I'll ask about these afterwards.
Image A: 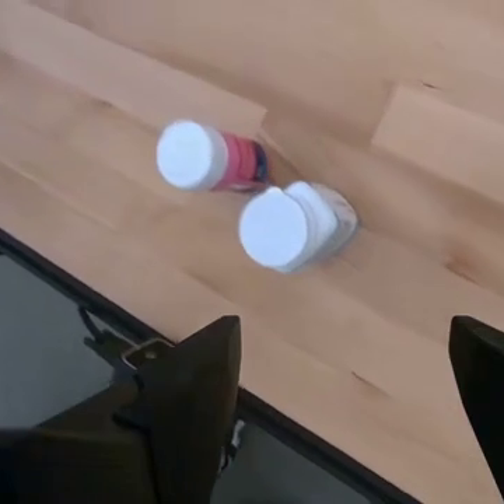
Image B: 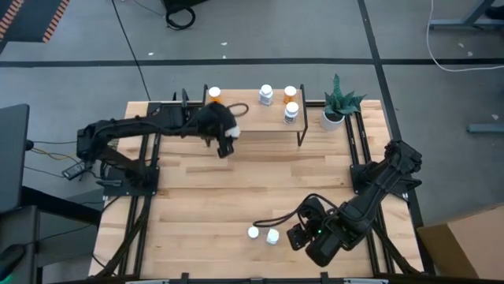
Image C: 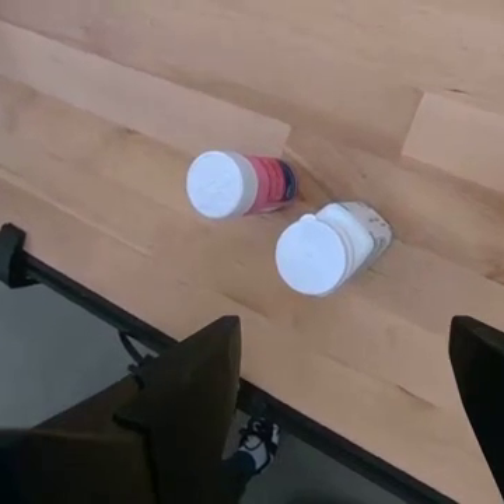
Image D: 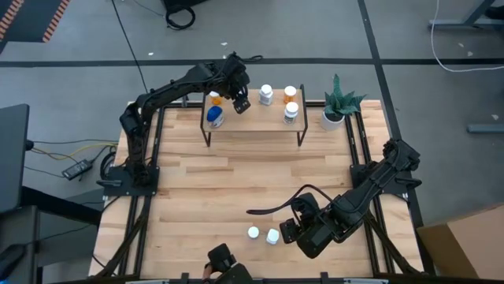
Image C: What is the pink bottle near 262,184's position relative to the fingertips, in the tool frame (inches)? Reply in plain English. To get to the pink bottle near 262,184: 1.5 in to the left, 0.0 in up and 6.8 in forward.
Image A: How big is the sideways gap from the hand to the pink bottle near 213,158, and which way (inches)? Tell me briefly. 2.5 in to the left, roughly.
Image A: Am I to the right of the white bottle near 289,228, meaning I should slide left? Yes
